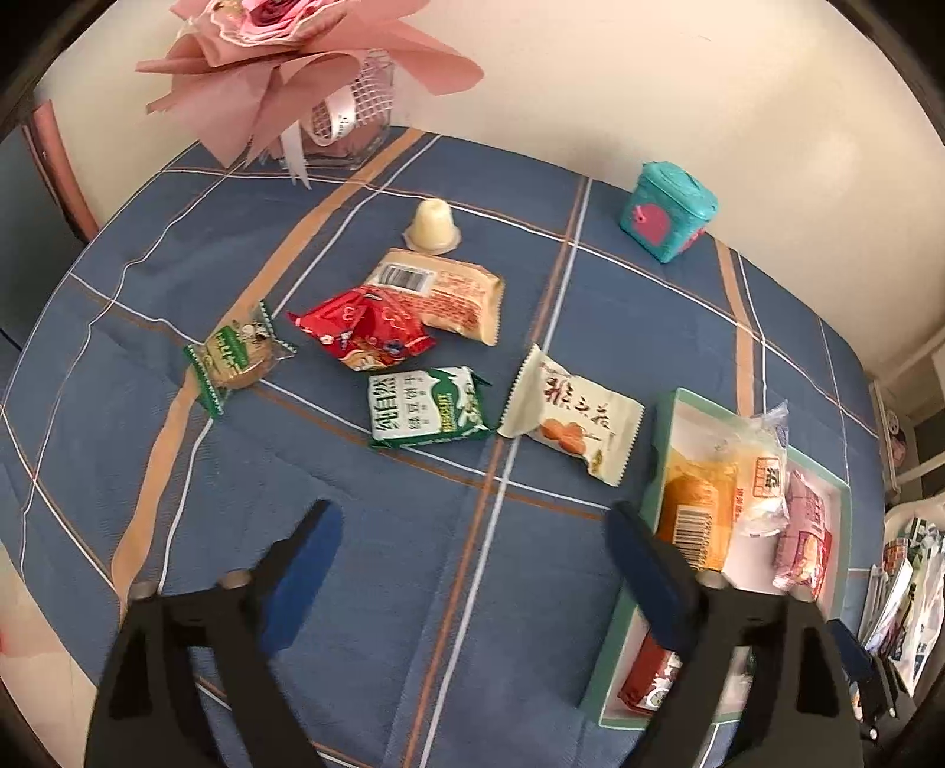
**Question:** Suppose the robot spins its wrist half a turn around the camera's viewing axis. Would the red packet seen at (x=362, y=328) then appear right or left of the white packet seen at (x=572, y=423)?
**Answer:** right

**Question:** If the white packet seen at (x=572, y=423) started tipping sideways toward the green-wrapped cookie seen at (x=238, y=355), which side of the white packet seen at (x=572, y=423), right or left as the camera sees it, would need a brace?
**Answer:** left

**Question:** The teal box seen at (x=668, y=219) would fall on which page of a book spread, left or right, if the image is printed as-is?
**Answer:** right

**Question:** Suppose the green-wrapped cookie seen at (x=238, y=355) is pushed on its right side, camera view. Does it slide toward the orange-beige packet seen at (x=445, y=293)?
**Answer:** no

